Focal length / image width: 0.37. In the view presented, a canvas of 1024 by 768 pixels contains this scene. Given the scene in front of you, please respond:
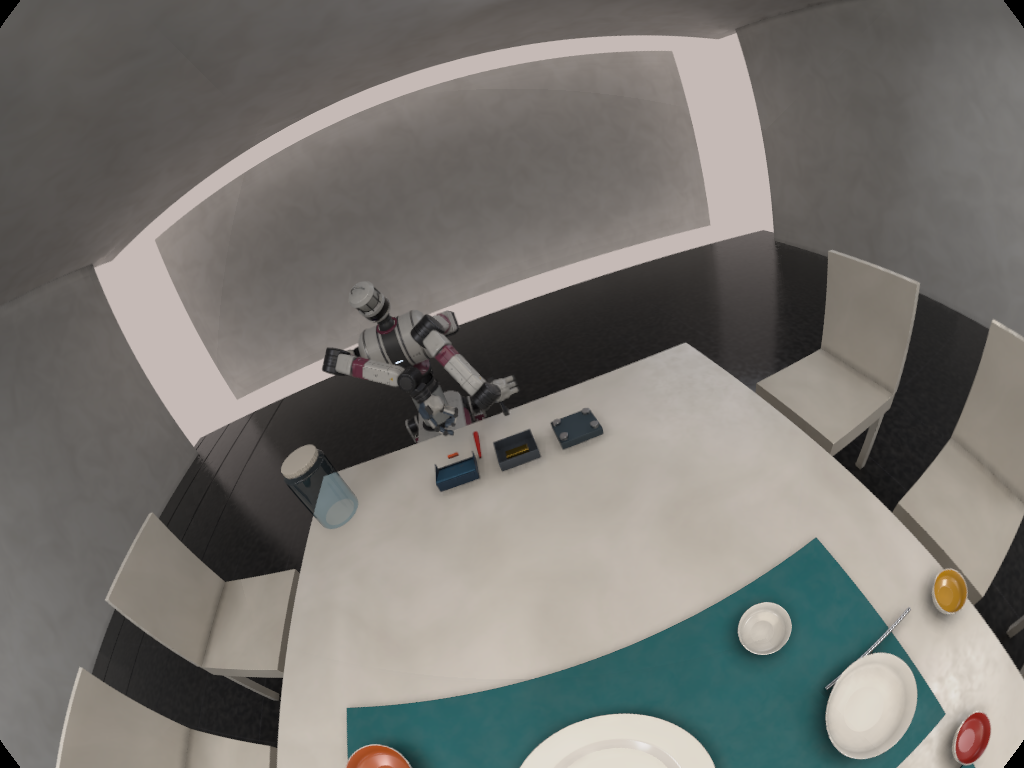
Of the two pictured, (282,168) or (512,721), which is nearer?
(512,721)

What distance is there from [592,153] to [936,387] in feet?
17.350

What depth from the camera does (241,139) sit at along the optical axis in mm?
2725

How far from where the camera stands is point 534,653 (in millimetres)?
688

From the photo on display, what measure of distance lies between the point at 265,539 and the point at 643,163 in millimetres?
6851

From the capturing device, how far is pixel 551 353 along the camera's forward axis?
3434 mm

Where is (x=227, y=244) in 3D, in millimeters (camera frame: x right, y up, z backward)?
(-4401, 2158, -4369)

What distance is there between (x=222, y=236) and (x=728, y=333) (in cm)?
674.8

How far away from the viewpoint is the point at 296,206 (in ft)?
14.527

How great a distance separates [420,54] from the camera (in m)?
2.726

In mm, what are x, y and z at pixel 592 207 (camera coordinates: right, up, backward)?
(1256, 2755, -5338)

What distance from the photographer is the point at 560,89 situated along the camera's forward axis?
14.262 feet

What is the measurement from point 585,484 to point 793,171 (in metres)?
5.255

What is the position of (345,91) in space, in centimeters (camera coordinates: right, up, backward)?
(-182.4, 320.5, -295.6)

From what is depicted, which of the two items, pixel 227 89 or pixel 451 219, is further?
pixel 451 219

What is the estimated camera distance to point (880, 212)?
241.1 cm

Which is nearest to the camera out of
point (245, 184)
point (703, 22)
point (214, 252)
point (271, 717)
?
point (271, 717)

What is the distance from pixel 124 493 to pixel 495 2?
20.688 feet

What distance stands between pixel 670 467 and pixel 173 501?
539.1cm

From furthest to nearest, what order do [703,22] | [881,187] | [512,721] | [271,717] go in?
[703,22]
[881,187]
[271,717]
[512,721]

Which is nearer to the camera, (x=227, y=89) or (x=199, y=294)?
(x=227, y=89)

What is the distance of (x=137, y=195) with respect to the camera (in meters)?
2.143

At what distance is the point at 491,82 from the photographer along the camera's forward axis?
13.621ft
